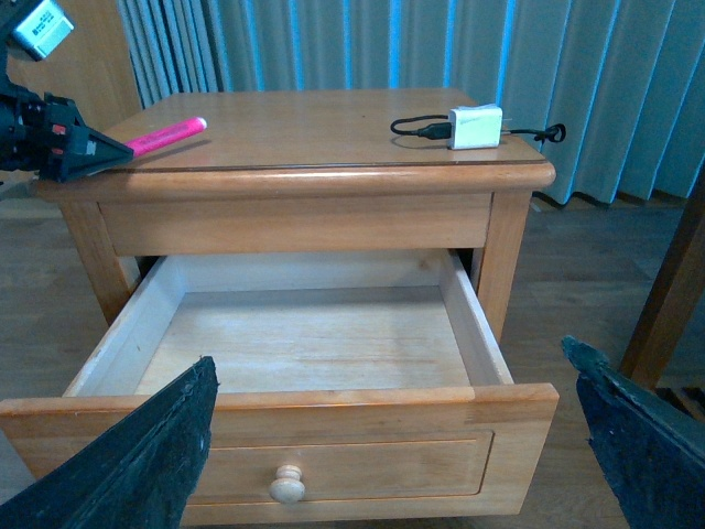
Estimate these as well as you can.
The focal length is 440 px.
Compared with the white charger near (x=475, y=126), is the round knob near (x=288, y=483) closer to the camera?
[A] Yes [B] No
[A]
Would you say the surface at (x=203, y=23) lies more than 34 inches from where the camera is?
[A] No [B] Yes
[B]
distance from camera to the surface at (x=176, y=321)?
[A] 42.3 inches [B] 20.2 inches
[B]
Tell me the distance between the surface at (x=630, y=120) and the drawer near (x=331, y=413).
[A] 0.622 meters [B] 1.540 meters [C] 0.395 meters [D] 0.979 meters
[B]
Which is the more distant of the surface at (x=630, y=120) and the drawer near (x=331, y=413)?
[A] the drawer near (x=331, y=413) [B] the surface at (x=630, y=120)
[B]
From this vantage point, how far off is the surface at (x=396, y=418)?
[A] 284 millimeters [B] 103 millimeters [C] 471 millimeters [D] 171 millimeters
[A]
